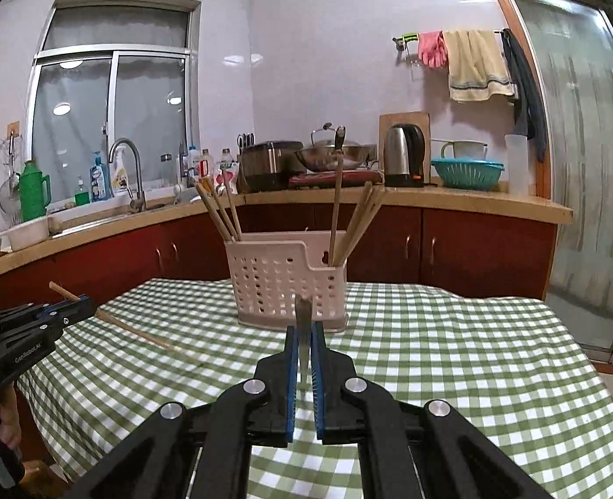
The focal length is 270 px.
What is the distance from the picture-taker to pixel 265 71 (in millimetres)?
1584

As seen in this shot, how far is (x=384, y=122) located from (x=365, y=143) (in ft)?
0.536

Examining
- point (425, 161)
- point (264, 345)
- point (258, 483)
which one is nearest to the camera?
point (258, 483)

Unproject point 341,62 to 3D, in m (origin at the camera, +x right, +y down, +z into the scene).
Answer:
(0.195, -1.052, 1.234)

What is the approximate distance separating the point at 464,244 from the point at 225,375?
61.4 centimetres

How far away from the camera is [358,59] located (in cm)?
116.6

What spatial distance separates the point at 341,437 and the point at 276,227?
3.222ft

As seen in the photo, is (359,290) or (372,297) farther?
(359,290)

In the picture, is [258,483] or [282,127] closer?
[258,483]

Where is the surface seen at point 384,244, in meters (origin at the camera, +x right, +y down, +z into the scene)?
(0.226, -0.015, 0.755)

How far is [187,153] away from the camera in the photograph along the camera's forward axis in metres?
1.319

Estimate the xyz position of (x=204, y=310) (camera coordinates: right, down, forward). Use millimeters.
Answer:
(-204, 120, 503)

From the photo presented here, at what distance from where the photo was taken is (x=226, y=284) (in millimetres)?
634

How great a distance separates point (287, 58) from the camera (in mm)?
1442

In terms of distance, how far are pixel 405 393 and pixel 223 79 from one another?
1.949 meters

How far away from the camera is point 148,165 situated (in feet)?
4.589

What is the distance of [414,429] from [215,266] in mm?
1042

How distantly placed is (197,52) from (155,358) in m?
1.863

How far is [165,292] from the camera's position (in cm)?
60.6

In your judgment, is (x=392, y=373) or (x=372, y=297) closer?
(x=392, y=373)

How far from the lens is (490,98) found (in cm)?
82.4

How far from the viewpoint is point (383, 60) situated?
108.8 centimetres

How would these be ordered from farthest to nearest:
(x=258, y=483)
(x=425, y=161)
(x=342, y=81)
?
(x=342, y=81) > (x=425, y=161) > (x=258, y=483)
